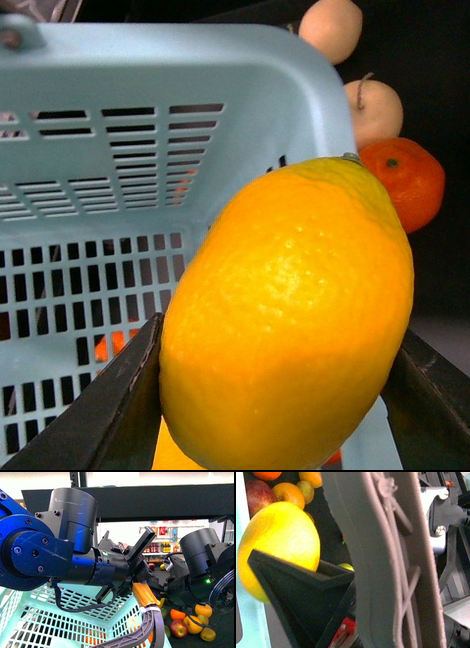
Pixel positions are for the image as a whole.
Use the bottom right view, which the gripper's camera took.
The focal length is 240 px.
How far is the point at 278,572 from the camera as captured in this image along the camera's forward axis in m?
0.137

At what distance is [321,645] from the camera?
126 mm

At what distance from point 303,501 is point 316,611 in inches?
20.44

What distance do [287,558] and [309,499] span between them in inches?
21.76

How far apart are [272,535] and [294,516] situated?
0.91 inches

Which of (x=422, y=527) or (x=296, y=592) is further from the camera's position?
(x=296, y=592)

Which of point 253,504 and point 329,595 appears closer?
point 329,595

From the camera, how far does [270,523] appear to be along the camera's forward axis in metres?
0.164

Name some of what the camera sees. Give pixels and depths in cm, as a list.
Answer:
- basket wall [251,632]: 22.7 cm

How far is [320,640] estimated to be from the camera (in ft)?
0.419

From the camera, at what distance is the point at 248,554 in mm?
156

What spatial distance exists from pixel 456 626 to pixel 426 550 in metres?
0.113

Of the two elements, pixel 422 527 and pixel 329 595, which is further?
pixel 329 595

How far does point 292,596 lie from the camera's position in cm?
13.8

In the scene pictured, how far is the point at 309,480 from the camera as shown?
2.269ft

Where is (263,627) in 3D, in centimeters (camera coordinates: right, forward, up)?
(-8.6, 23.3, -6.5)

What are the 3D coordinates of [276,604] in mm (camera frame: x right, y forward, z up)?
(-44, 140, -25)

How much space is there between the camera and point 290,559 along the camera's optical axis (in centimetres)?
14.8
